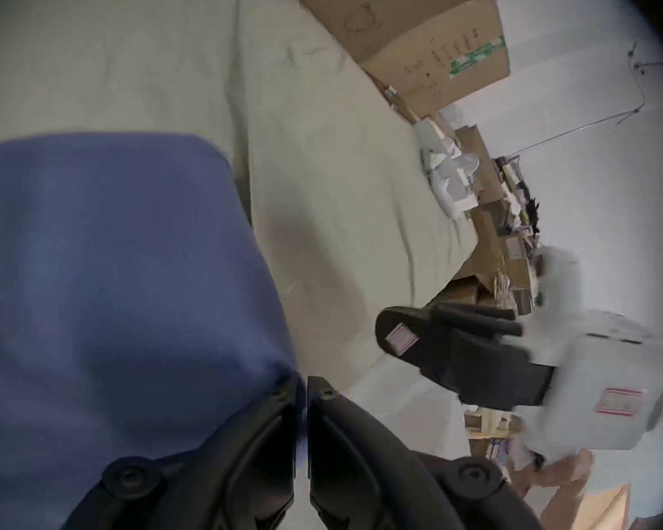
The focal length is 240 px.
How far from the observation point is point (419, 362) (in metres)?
0.142

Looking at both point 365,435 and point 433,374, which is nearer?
point 365,435

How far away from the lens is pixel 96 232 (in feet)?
0.241

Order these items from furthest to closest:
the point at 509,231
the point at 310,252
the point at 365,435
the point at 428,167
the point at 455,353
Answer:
1. the point at 509,231
2. the point at 428,167
3. the point at 310,252
4. the point at 455,353
5. the point at 365,435

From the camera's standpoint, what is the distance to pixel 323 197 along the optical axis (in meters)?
0.208

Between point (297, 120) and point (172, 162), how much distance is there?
151mm

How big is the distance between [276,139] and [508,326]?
0.212m

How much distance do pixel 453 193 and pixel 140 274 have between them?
64.5 centimetres

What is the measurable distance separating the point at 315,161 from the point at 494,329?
7.79 inches

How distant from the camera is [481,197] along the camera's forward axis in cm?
117.8

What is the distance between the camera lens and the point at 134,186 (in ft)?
0.296

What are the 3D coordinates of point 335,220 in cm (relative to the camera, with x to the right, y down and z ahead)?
(0.4, -4.0, 21.1)

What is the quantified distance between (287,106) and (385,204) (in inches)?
6.41

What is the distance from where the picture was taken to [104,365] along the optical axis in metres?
0.065

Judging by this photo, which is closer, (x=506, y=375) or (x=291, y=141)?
(x=506, y=375)

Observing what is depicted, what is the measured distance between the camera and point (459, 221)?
0.642 metres

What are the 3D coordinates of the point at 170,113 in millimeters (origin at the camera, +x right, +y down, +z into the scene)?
(-105, -107, 118)

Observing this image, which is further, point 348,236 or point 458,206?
point 458,206

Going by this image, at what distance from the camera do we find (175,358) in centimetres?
8.9

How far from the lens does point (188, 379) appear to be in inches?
3.57

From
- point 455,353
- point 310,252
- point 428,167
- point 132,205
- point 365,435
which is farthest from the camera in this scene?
point 428,167

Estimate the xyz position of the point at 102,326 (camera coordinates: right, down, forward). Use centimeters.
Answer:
(-9.7, 2.5, 6.9)

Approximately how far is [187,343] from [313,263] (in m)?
0.105
